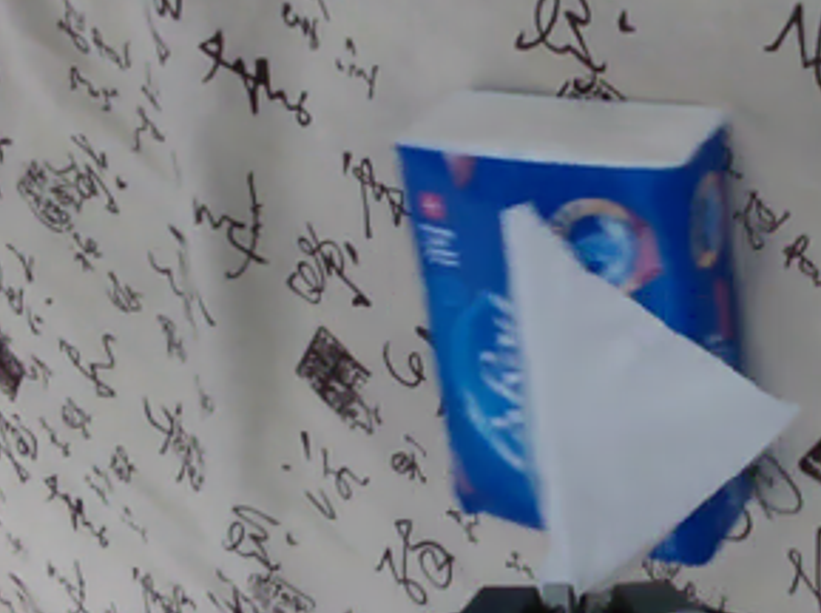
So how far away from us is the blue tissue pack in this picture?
around 332 millimeters
